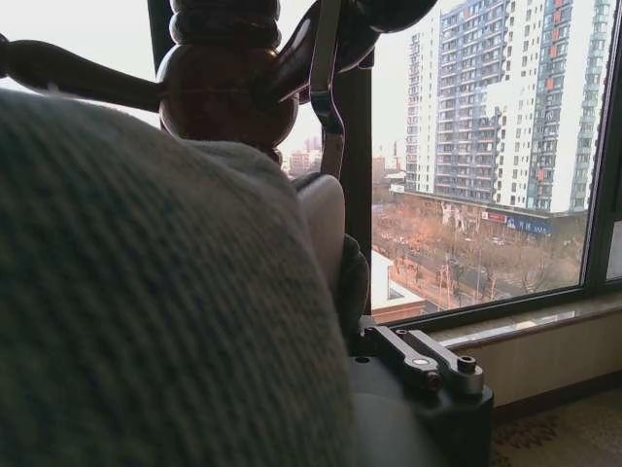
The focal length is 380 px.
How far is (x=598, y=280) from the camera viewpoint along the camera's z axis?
5.418ft

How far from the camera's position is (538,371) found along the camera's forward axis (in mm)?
1463

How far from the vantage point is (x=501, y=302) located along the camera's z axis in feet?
5.018

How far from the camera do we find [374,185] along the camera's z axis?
129.4 centimetres

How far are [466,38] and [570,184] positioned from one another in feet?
2.540

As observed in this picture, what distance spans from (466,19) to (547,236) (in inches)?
36.78

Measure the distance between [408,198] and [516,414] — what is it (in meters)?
0.954

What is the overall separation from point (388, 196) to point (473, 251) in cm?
45.8

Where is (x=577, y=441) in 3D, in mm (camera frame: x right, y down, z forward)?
(981, 751, 1368)

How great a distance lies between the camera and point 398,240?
137.4 centimetres

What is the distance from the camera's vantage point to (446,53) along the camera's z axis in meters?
1.260

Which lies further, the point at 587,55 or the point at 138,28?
the point at 587,55

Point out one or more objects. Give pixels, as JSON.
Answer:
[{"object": "jacket", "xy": [147, 293]}, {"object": "hook", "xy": [325, 87]}, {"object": "dark wooden coat stand", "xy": [228, 93]}]

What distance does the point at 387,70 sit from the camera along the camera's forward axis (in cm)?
120.9

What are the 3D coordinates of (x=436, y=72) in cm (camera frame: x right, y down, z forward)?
(43.1, -54.7, 126.5)

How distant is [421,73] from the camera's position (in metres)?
1.249

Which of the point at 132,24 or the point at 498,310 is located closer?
the point at 132,24
